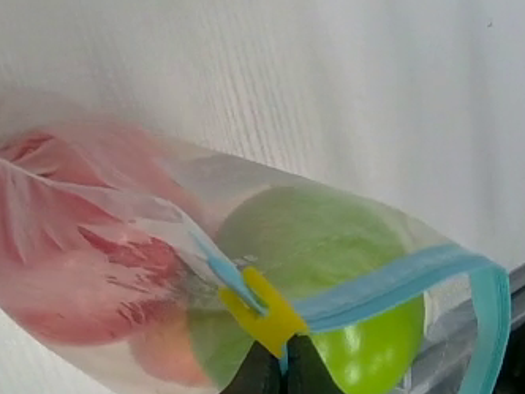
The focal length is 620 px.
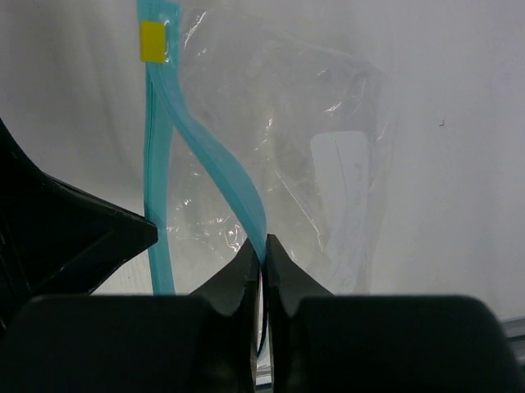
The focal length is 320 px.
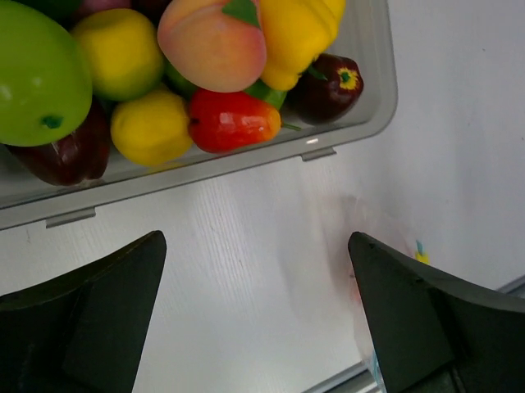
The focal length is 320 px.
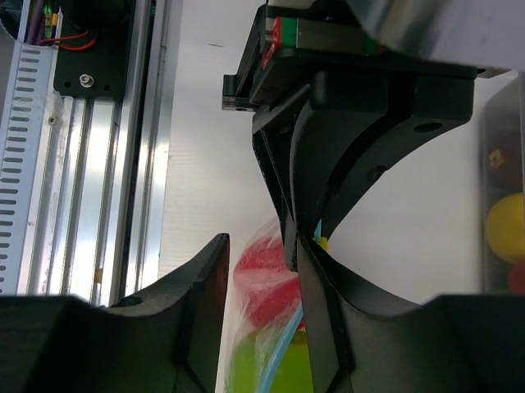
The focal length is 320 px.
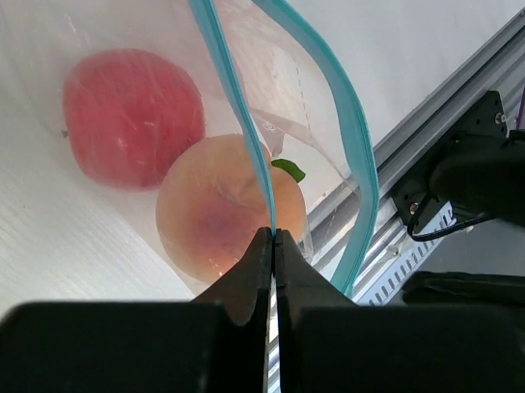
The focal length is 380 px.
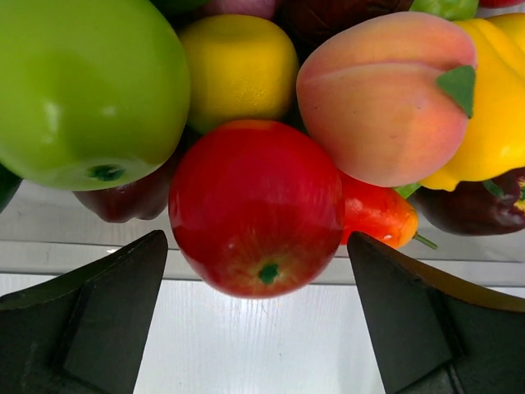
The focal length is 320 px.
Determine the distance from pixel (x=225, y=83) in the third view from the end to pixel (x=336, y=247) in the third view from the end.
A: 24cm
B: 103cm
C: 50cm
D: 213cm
A
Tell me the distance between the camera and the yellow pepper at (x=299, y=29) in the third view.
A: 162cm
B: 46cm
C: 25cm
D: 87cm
C
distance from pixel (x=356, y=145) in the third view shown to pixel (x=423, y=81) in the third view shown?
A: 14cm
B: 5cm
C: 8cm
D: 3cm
A
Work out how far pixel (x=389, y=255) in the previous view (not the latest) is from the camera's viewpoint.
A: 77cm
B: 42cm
B
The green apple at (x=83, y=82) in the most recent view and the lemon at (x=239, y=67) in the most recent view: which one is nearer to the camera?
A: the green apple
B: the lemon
A
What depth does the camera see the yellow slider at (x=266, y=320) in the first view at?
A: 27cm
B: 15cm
B
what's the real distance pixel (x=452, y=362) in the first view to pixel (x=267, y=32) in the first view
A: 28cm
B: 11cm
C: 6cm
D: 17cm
A
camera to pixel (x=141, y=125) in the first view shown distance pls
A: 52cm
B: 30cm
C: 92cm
B
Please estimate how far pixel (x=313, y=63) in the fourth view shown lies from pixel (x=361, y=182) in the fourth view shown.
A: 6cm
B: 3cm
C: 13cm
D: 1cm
A
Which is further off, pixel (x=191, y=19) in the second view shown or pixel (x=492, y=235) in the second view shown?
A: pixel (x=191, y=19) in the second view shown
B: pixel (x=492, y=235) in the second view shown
B
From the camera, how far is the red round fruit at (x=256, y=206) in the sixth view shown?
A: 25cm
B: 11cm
B
